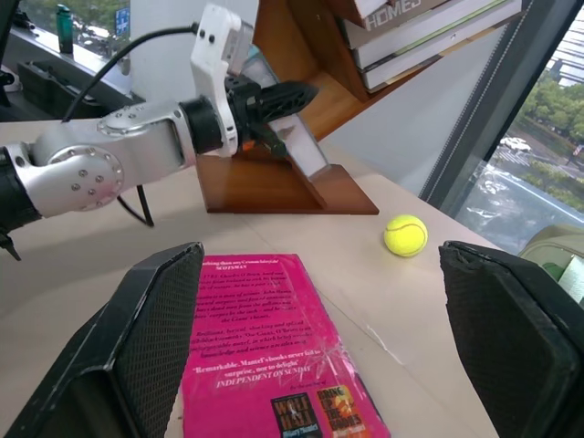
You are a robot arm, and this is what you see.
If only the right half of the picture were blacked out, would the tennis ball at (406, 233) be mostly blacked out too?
yes
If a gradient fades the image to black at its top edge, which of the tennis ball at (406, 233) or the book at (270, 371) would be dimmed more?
the tennis ball
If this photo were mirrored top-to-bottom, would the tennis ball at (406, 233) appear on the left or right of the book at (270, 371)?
right
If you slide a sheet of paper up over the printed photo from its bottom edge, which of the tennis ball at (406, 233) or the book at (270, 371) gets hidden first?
the book
